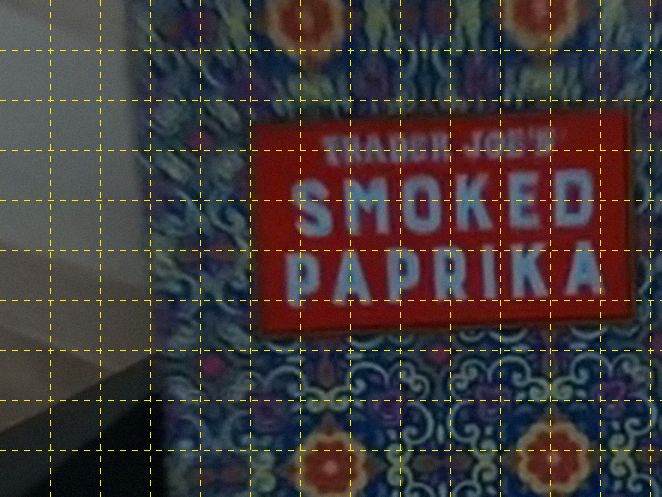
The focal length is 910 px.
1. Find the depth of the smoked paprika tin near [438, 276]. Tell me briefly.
Roughly 8.3 centimetres from the viewpoint.
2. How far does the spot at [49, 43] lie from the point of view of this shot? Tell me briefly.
Roughly 13.7 centimetres.
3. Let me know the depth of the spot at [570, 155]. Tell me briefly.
About 8.0 centimetres from the camera.
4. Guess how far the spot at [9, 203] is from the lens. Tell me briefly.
Maybe 13.9 centimetres.
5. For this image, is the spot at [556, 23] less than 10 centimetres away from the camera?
yes
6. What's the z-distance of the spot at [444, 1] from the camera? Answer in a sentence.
The camera is 8.0 centimetres from the spot at [444, 1].
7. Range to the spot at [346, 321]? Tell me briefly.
Approximately 8.4 centimetres.
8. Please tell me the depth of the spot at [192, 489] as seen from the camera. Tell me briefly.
Looks like 8.8 centimetres.
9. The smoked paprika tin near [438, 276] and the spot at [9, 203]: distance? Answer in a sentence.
They're about 8.0 centimetres apart.
